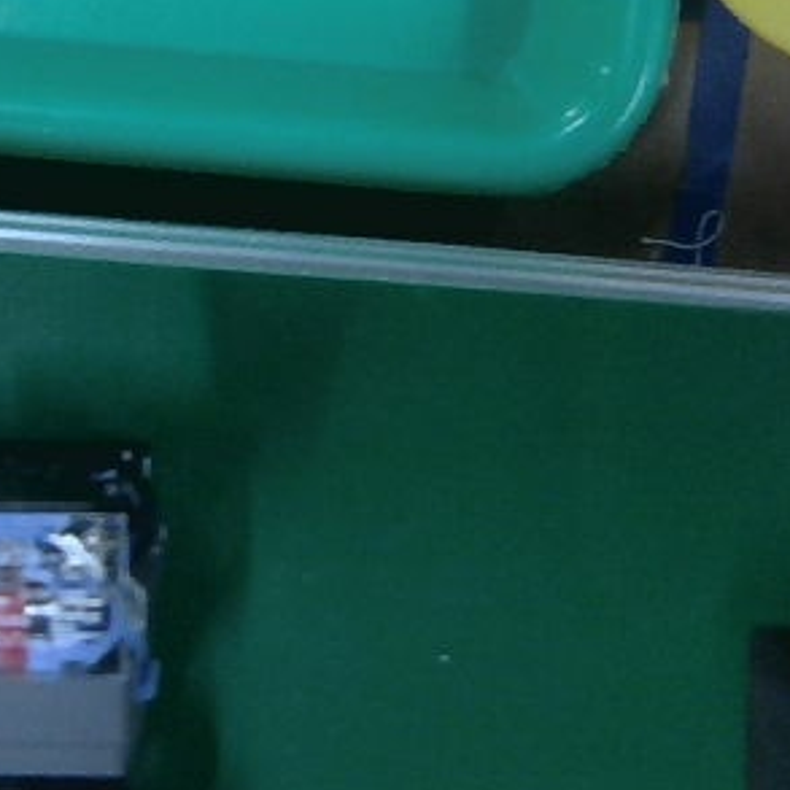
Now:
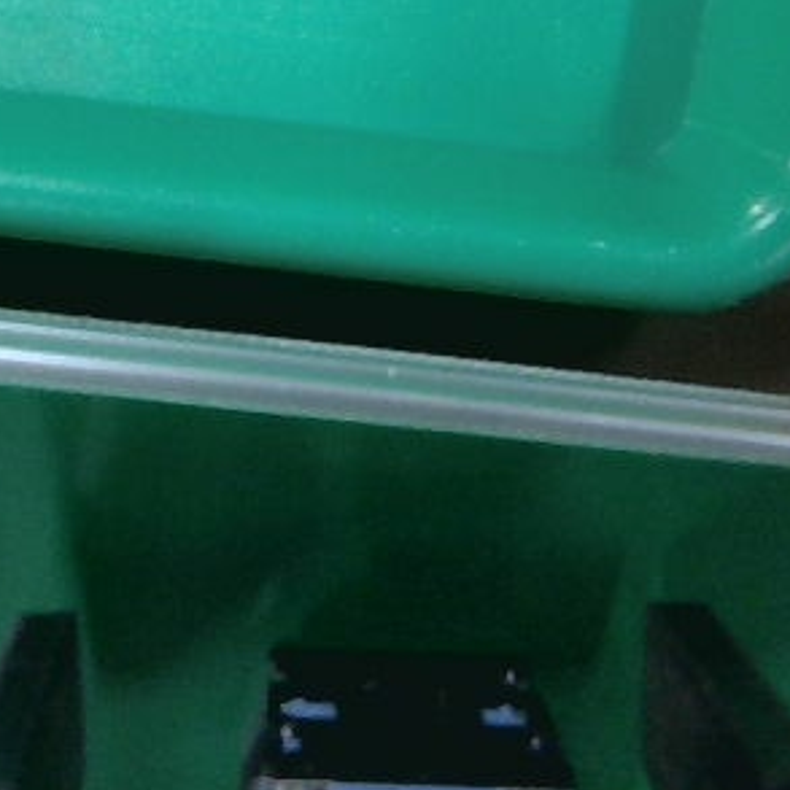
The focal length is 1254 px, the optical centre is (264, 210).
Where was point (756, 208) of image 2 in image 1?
[575, 109]
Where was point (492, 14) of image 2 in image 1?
out of view
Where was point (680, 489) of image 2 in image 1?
[477, 318]
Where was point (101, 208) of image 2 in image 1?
[23, 124]
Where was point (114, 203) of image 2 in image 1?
[34, 119]
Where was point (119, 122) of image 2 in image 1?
[43, 56]
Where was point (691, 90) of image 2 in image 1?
[530, 13]
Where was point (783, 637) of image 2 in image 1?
[566, 437]
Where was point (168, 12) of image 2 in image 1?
out of view
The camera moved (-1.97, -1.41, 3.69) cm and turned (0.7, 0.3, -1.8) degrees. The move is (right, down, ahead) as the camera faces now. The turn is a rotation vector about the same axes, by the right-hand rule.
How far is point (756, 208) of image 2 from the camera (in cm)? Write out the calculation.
Same point in image 1: (575, 109)
Lens distortion: small
With the camera's turn undone = (575, 109) rotated by (-0.7, -0.3, 1.8) degrees = (571, 134)
Shift in x = 571 - 756 = -185 px
Pixels from centre = 571 - 264 = 307 px
Depth = (focal length * move right - pixels from centre * move ahead) / shift = (1254 * (-1.97) - 307 * 3.69) / (-185) = (-2470.38 - 1132.83) / (-185) = -3603.21 / (-185) = 19.5 cm
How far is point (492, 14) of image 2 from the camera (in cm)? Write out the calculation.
Same point in image 1: out of view, so can't triangulate
Estimated depth ~ 21.0 cm
